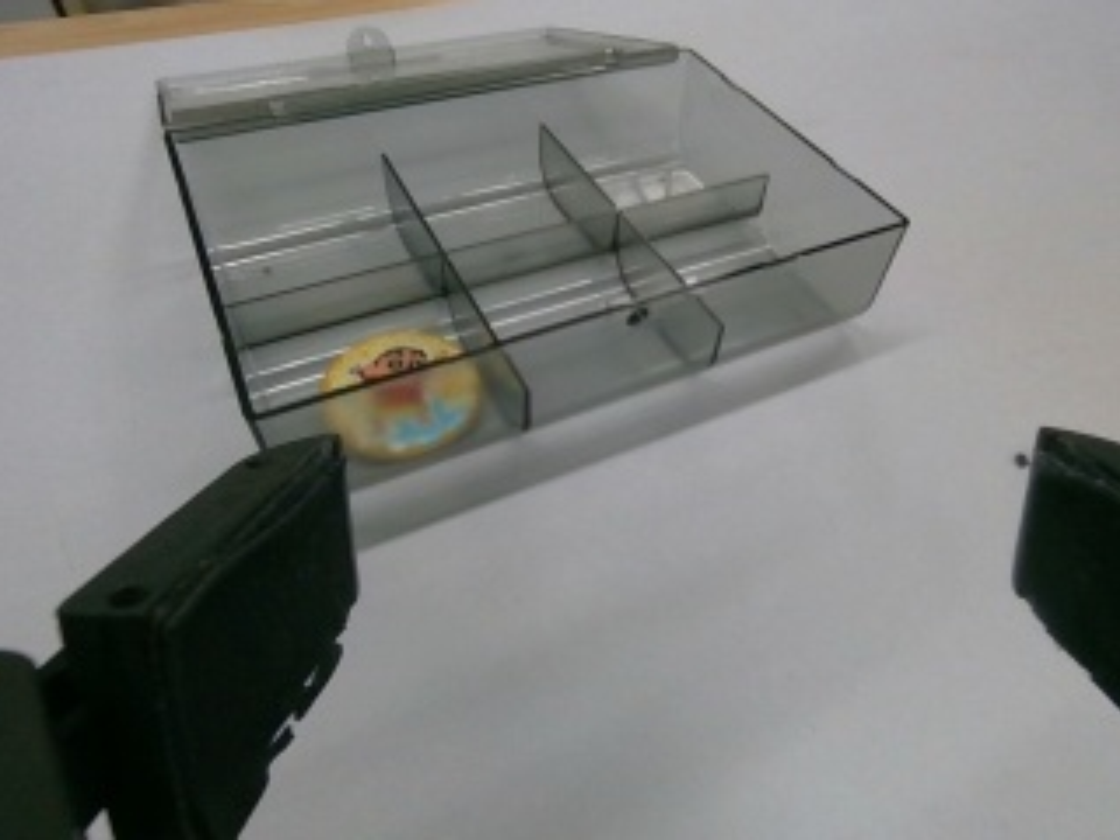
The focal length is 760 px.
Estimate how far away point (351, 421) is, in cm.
17.8
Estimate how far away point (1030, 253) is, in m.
0.29
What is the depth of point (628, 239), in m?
0.24
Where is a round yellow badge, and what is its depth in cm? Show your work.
Pixel: (397, 418)
Endpoints: (325, 420), (474, 370)
Size in pixels = sqrt((474 - 325)^2 + (420 - 370)^2) = 157 px
True size ≈ 3.6 cm
Depth = focal length * true size / size in pixels = 760 * 3.6 / 157 = 17.4 cm
